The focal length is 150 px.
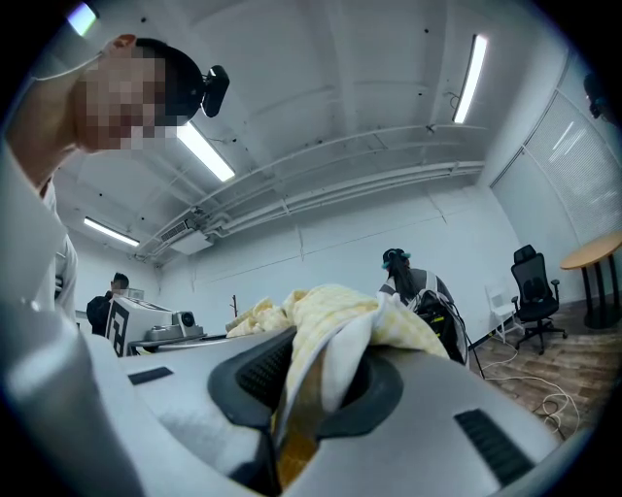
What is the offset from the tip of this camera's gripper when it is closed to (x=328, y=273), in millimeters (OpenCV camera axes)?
(262, 247, 1973)

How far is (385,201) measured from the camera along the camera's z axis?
223.9 centimetres

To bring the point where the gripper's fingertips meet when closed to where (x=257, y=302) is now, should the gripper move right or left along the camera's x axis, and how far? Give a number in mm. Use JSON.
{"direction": "left", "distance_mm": 847}

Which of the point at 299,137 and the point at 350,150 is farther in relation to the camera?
the point at 350,150

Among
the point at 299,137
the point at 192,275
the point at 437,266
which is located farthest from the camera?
the point at 192,275

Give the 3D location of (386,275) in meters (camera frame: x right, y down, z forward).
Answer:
(1.034, 0.314, 1.879)

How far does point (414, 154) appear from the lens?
2179 millimetres

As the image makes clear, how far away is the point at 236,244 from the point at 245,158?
1532 mm

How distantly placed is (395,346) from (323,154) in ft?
9.355

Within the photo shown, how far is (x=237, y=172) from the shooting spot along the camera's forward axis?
2117 mm

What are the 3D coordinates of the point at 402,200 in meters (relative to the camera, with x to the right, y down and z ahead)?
(1.550, -0.882, 2.171)

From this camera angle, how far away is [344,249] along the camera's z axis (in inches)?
83.96

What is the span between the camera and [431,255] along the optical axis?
1.782 metres

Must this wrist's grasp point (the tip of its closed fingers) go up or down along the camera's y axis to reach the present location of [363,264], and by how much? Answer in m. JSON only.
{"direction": "down", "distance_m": 0.119}

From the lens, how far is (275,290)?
216.8cm

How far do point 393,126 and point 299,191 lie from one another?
2.049 meters

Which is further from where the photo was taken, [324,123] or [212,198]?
[212,198]

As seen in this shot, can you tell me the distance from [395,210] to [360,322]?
256.1cm

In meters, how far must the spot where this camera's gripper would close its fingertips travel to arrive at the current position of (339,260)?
2.038

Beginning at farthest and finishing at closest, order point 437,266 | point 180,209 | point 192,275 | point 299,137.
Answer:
point 192,275
point 180,209
point 299,137
point 437,266

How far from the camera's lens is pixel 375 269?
76.48 inches

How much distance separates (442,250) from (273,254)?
2.646 meters

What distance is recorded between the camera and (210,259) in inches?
105.62

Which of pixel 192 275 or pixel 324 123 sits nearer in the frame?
pixel 324 123

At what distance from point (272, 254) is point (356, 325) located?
2.388 m

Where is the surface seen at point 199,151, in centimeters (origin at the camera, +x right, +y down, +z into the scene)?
(-106.0, -95.9, 103.1)

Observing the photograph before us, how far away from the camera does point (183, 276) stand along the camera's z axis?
2753mm
